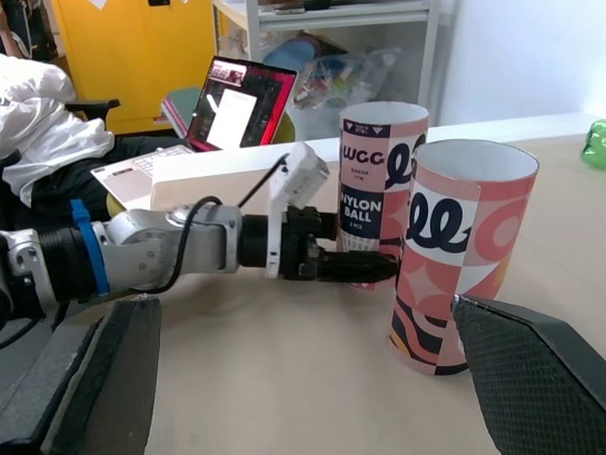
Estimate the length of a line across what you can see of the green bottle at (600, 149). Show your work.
Physical size: about 6.4 cm
Opposite edges: (600, 120), (600, 167)
Size in pixels = 167 - 120 = 47 px
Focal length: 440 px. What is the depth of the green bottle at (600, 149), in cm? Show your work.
Distance = focal length * physical size / size in pixels = 440 * 6.4 / 47 = 59.9 cm
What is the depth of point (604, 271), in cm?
39.2
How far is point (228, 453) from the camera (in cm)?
26.8
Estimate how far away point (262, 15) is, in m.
1.017
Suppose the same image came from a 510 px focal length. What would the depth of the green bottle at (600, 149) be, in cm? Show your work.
Distance = focal length * physical size / size in pixels = 510 * 6.4 / 47 = 69.4 cm
